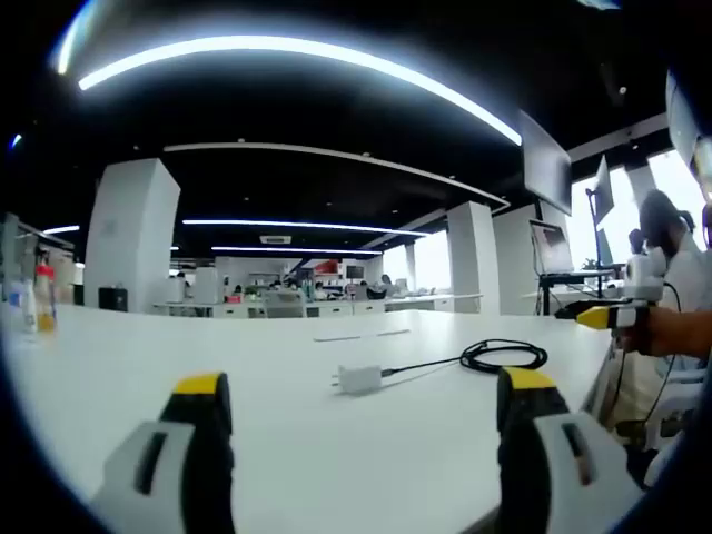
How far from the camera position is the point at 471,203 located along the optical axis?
440.4 centimetres

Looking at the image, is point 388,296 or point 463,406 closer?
point 463,406

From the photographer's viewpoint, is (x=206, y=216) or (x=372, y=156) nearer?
(x=372, y=156)

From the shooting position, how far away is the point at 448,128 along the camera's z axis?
248.3 centimetres

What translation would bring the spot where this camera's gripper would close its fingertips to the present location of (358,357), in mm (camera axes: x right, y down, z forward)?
(-1, 130, 312)

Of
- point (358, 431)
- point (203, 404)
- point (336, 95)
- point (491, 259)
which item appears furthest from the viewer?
point (491, 259)

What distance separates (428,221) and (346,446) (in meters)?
5.798

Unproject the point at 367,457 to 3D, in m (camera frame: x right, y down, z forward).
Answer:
(0.006, 0.149, 0.136)

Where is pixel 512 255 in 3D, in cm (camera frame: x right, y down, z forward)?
(354.8, -24.5, 464.4)

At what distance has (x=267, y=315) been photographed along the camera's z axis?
2.200 m

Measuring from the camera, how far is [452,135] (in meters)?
2.609

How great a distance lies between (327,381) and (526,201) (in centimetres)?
582.6

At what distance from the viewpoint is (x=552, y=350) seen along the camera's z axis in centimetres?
29.6

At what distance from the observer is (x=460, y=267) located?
182.33 inches

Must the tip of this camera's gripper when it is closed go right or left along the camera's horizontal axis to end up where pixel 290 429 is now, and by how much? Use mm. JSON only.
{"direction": "left", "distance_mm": 63}

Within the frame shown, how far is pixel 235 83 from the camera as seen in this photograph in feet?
4.961

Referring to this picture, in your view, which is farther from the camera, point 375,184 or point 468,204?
point 468,204

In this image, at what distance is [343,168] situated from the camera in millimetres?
3399

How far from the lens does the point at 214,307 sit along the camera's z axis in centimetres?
210.2

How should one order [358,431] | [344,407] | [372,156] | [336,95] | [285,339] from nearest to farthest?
[358,431], [344,407], [285,339], [336,95], [372,156]

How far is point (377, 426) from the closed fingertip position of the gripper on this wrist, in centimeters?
12.2

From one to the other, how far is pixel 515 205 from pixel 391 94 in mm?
4233

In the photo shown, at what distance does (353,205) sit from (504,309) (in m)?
4.221

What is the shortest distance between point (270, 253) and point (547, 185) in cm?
600.5

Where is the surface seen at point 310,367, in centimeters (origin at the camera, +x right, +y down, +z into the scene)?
(-8.6, 17.7, 37.4)

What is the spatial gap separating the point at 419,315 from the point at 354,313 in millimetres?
1703

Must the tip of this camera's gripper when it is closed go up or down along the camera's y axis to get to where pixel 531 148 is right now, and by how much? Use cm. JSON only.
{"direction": "up", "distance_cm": 51.1}
